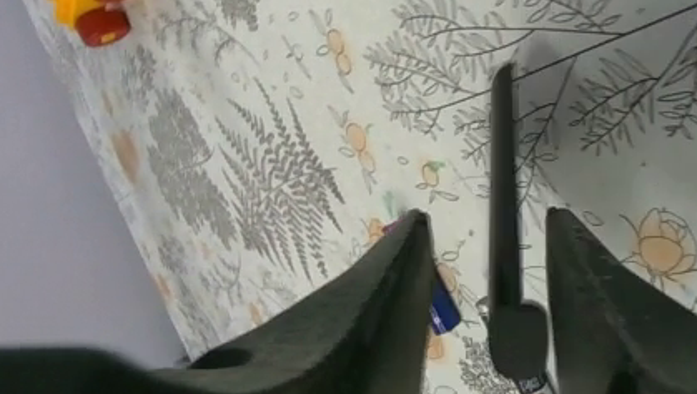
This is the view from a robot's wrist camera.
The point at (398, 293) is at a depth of 10.2 cm.
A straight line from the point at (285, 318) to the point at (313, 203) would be 23.5 cm long.
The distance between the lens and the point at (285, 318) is 9.5 cm.
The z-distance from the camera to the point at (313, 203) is 33.0 cm.
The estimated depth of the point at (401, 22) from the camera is 21.5 cm.
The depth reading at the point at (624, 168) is 16.2 cm.
